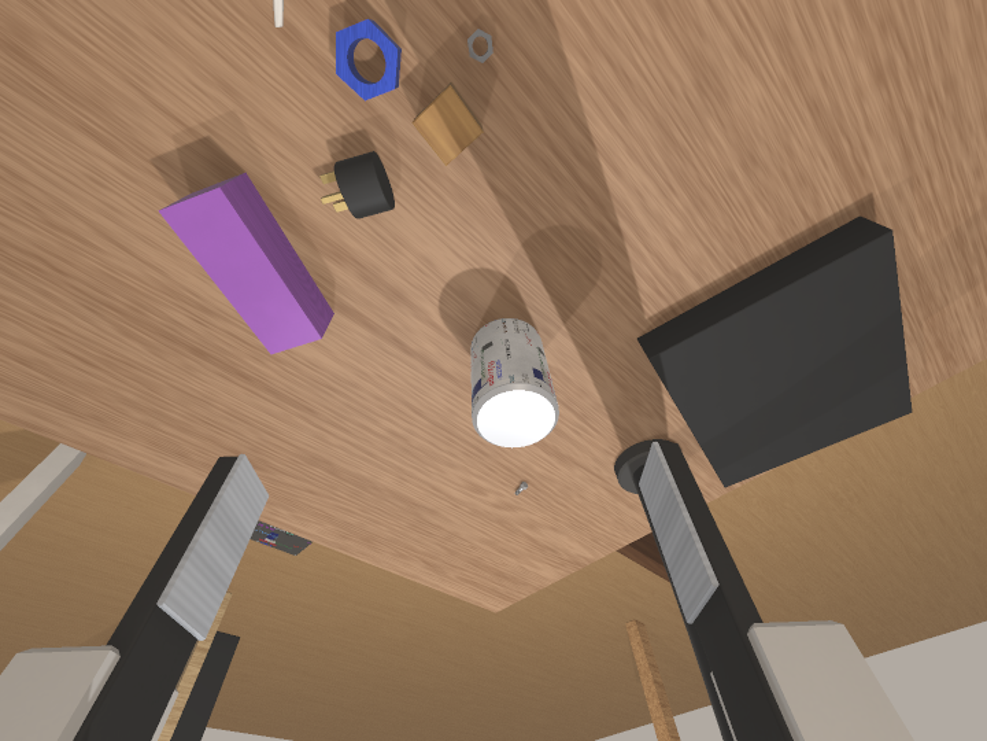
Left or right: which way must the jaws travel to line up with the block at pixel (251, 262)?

left

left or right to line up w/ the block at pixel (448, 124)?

left

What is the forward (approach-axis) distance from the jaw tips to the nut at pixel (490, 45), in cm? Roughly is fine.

approximately 29 cm

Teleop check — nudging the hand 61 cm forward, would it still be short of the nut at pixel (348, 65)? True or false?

false

